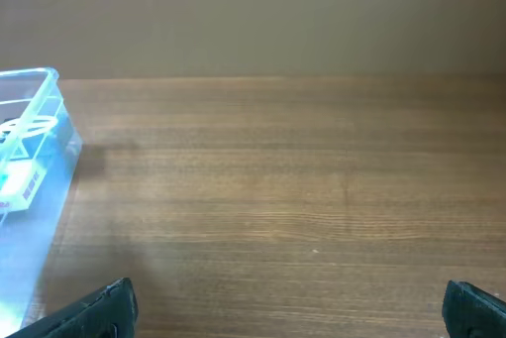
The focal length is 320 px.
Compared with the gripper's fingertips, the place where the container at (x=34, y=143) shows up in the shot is higher.
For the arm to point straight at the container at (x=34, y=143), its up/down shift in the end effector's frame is 3.5 cm down.
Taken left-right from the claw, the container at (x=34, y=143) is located 27.9 cm left.
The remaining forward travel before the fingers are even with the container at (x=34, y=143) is 24.5 cm.
